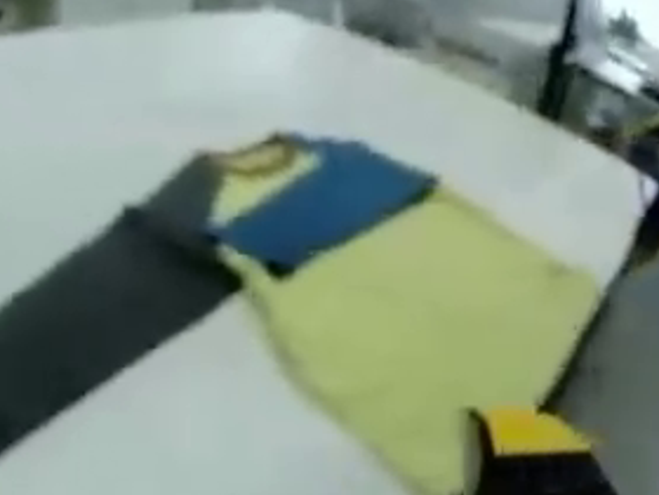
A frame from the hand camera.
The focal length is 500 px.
Seen from the camera, the shirt at (401, 288) lies at a depth of 45.5 centimetres.
Looking through the camera, the spot at pixel (38, 208) is about 43.2 centimetres away.
Depth-wise, the spot at pixel (64, 45) exceeds the spot at pixel (154, 307) by 48.8 centimetres.
Between the spot at pixel (347, 90) and the spot at pixel (274, 180), the one that comes first in depth is the spot at pixel (274, 180).
